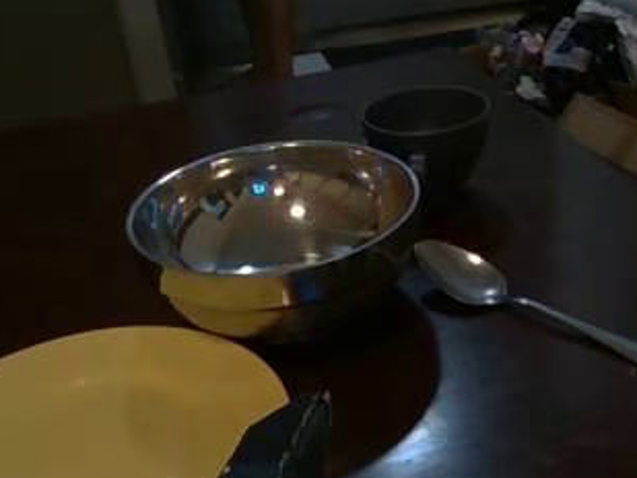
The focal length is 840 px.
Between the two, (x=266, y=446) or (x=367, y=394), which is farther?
(x=367, y=394)

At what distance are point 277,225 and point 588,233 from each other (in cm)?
20.3

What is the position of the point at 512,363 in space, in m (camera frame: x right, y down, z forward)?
(0.102, 0.066, 0.430)

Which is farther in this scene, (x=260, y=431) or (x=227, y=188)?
(x=227, y=188)

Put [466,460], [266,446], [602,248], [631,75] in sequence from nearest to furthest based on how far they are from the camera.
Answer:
[266,446]
[466,460]
[602,248]
[631,75]

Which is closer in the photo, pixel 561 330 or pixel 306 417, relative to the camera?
pixel 306 417

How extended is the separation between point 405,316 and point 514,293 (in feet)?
0.221

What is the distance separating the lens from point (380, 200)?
0.500m

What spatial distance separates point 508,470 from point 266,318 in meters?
0.144

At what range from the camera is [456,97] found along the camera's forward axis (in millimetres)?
624

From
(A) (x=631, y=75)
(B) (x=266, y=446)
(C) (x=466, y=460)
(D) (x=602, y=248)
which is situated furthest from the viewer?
(A) (x=631, y=75)

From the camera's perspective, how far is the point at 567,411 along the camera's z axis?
39.2 centimetres

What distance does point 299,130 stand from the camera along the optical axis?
2.549 ft

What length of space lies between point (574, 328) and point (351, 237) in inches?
5.50

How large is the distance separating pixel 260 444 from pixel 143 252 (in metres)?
0.361

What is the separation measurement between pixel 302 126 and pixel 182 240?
1.033 ft

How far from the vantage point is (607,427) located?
377mm

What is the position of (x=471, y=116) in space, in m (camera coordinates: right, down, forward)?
(0.113, -0.090, 0.616)

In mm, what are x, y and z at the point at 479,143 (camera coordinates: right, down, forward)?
(113, -67, 581)

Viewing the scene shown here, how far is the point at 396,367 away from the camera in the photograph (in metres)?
0.440

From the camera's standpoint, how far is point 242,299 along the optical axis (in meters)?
0.421

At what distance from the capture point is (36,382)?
45.6 centimetres

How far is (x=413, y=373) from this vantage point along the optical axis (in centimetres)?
43.3
